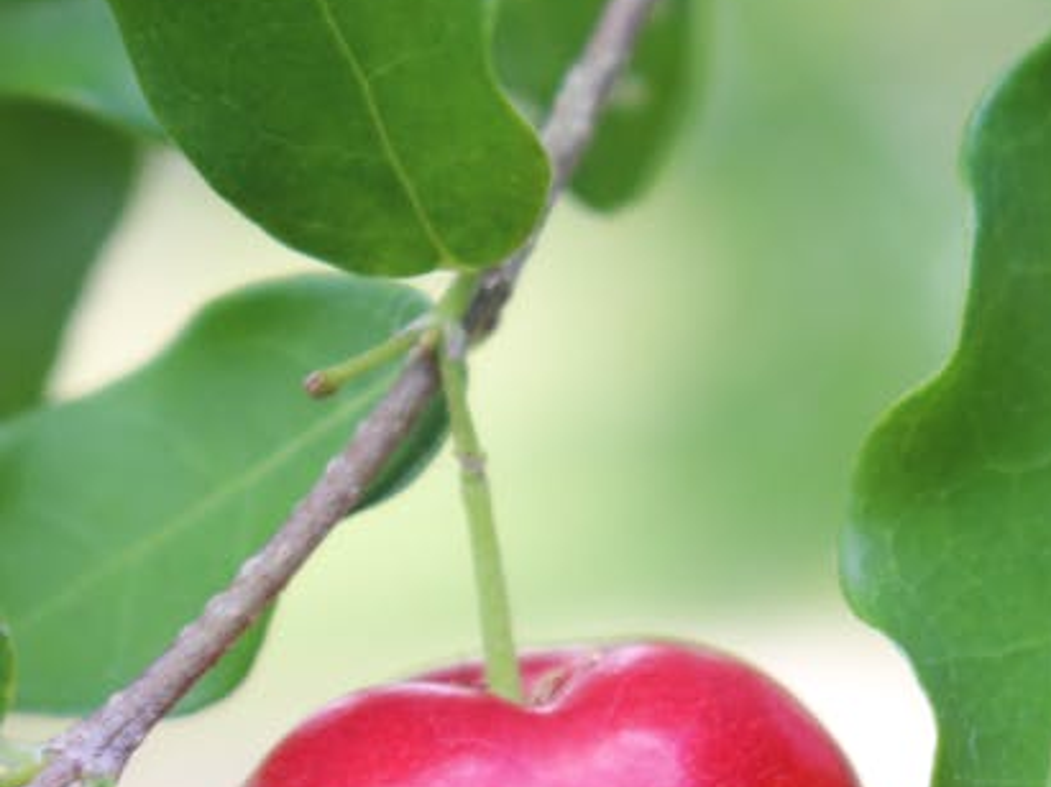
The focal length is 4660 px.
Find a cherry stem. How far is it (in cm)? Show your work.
Location: (479, 496)
Opposite edges: (448, 292), (515, 701)
Size in the image = √((515 − 448)² + (701 − 292)²) = 414 px
Actual size ≈ 1.3 cm
Depth = focal length × actual size / size in the image = 4660 × 1.3 / 414 = 14.6 cm
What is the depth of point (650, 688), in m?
0.149
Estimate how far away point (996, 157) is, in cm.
15.9
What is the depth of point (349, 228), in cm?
15.5
